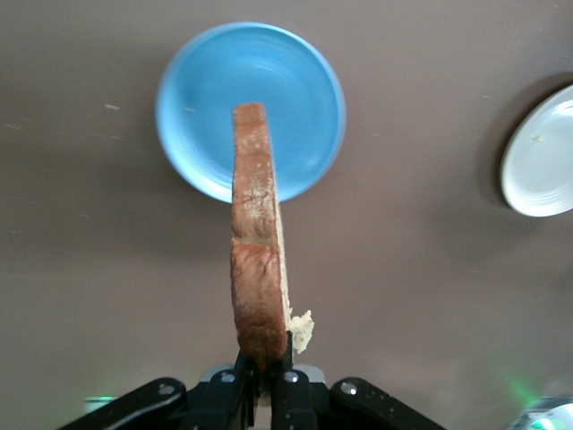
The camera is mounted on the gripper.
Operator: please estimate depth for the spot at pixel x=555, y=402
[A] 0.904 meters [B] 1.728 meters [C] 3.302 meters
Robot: A
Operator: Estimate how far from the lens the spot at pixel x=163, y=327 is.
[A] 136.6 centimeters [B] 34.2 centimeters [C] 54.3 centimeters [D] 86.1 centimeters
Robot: C
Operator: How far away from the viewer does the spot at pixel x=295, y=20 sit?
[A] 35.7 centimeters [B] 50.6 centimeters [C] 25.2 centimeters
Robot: A
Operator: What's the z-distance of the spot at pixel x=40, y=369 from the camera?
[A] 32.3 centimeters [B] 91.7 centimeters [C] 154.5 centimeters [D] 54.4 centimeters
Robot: D
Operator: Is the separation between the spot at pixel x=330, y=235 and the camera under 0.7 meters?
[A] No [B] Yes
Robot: B
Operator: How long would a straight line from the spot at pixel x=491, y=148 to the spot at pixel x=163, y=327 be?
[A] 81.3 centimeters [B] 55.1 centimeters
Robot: B
